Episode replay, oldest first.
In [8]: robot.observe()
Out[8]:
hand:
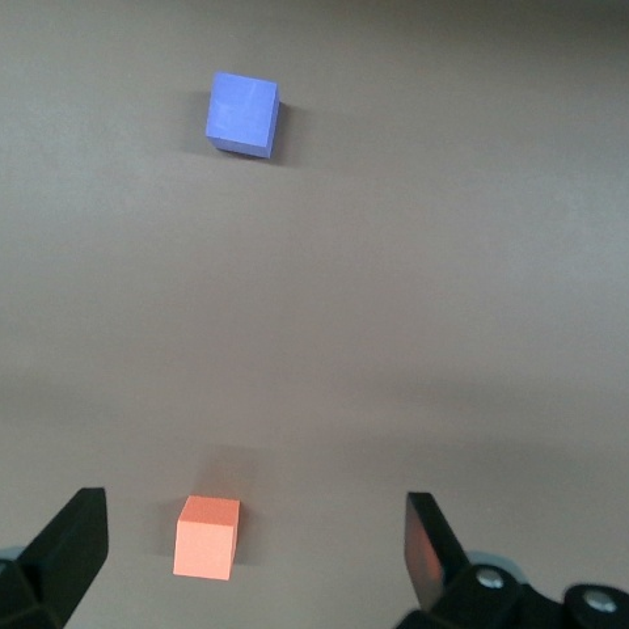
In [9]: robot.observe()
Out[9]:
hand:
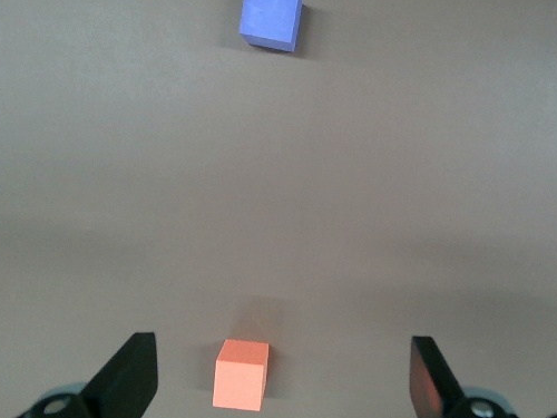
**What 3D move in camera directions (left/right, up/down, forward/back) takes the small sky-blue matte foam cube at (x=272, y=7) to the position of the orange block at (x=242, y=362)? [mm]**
left 45, down 419 and forward 68

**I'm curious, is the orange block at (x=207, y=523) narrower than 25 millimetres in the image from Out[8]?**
No.

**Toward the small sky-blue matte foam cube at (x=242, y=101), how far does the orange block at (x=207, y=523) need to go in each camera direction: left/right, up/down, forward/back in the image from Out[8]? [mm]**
right 45, up 422 and back 68

